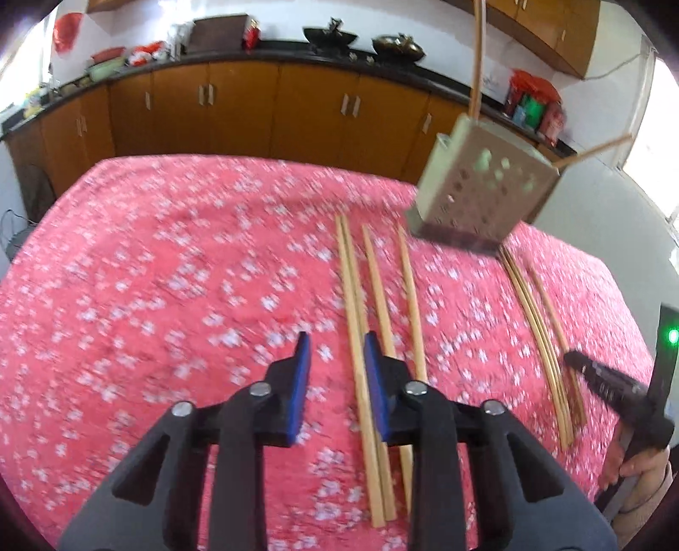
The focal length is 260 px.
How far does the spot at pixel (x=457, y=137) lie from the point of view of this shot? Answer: 194 mm
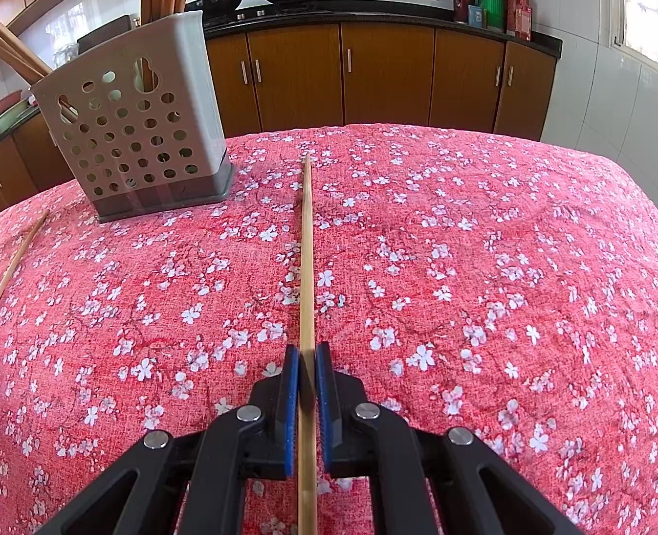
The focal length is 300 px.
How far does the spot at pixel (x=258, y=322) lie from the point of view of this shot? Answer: 143 mm
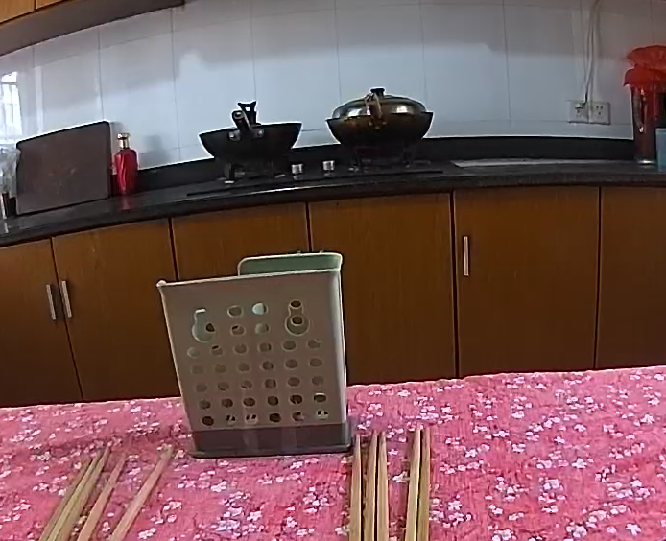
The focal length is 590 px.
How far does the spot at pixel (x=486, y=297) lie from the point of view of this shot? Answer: 1606 mm
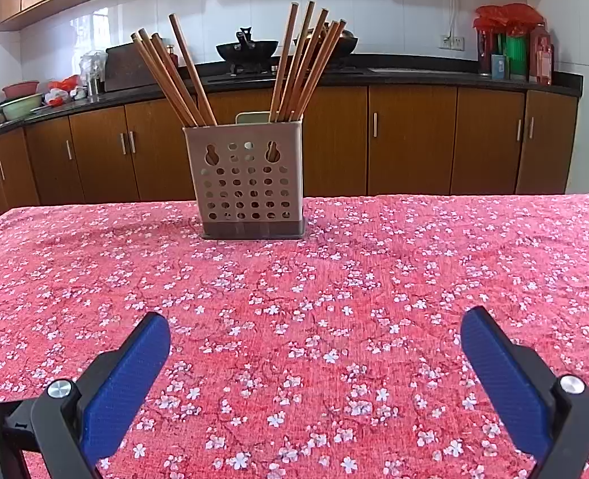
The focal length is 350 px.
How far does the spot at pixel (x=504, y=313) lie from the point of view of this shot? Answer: 271 mm
